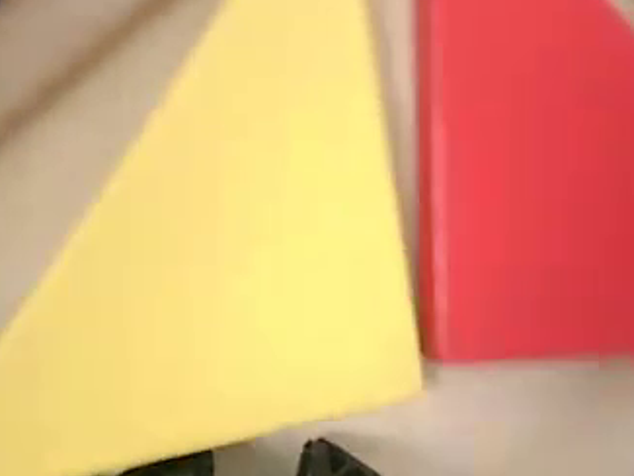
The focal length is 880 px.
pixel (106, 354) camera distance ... 10 cm
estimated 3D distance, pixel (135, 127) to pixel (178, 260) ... 2 cm
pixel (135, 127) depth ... 12 cm
